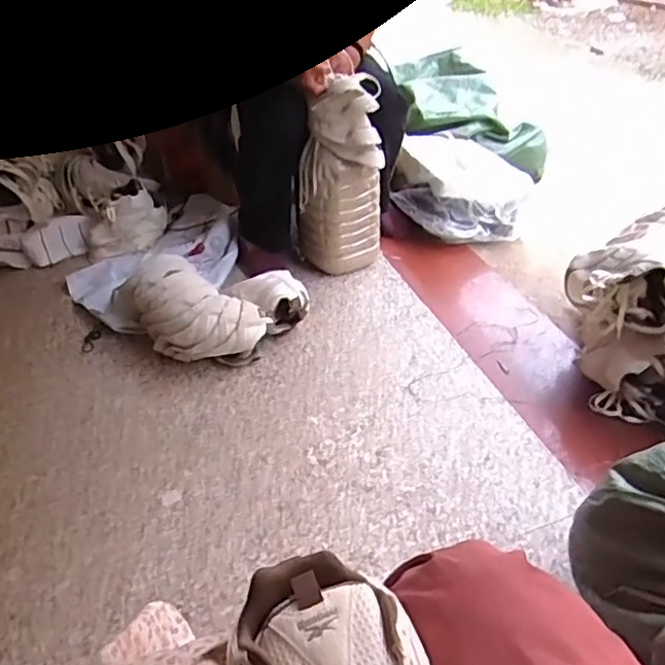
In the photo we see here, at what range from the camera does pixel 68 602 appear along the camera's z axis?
2.857 feet

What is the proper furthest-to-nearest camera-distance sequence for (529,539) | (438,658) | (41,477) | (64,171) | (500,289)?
(64,171) → (500,289) → (41,477) → (529,539) → (438,658)

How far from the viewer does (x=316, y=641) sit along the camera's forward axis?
1.141ft

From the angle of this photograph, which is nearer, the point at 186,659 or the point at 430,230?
the point at 186,659

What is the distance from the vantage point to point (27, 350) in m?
1.349

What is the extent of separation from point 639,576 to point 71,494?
864 mm

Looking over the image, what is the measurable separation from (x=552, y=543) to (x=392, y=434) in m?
0.316

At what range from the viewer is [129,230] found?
1599mm

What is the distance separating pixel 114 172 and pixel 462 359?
1150 millimetres

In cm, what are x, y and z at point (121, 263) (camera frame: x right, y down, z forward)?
(-53.7, -17.7, 153.1)

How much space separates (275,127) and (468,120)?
2.299 ft

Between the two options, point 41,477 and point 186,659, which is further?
point 41,477

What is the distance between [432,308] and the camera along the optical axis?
4.525 feet

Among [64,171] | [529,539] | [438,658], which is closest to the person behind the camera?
[438,658]

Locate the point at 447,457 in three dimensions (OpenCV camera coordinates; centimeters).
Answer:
(19.7, 21.5, 103.1)

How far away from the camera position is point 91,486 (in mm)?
1036

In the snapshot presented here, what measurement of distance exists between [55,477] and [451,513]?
26.93 inches

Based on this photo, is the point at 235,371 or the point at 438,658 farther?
the point at 235,371

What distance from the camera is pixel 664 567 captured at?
2.140 ft

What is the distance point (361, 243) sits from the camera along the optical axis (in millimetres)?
1489

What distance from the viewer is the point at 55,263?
1.637 m

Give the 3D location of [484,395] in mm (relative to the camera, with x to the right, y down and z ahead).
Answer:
(292, 122, 1154)

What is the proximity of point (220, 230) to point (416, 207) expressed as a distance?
525mm
